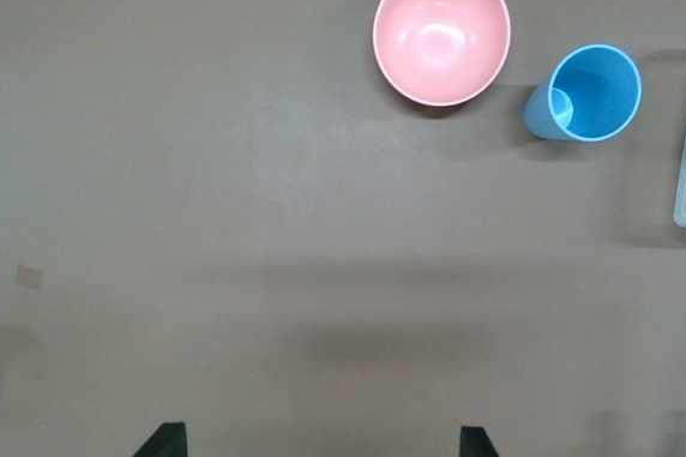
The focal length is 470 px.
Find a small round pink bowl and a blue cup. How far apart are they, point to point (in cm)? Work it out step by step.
Small round pink bowl: at (441, 28), depth ≈ 48.6 cm
Blue cup: at (588, 100), depth ≈ 47.7 cm
Difference in the image plane ≈ 17.0 cm
Depth difference = 48.6 - 47.7 = 0.9 cm
Distance = sqrt(difference in the image plane^2 + depth difference^2) = sqrt(17.0^2 + 0.9^2) = 17.0 cm
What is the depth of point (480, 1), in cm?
46.0
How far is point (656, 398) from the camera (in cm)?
56.5
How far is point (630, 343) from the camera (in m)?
0.554
